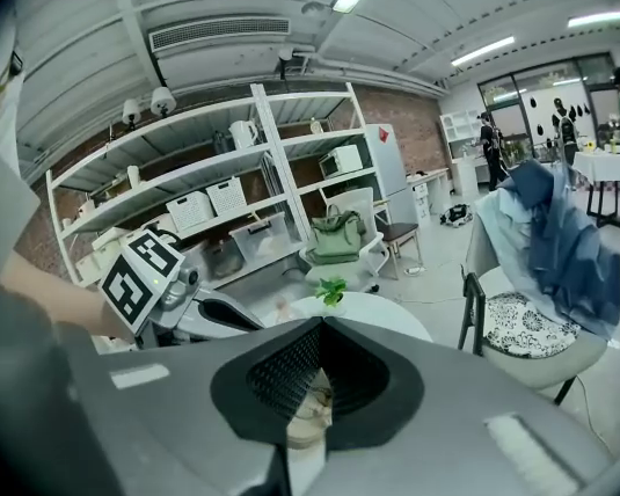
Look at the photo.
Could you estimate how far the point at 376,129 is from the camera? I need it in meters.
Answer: It's 1.592 meters away.
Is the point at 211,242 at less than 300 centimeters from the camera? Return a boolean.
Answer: True
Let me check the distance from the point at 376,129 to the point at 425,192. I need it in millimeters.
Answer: 1170 millimeters
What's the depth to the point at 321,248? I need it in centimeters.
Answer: Depth: 127.2 centimeters.
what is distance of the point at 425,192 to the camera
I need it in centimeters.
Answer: The depth is 207.8 centimeters.
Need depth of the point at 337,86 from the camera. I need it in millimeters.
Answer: The point at 337,86 sits about 1929 millimeters away.
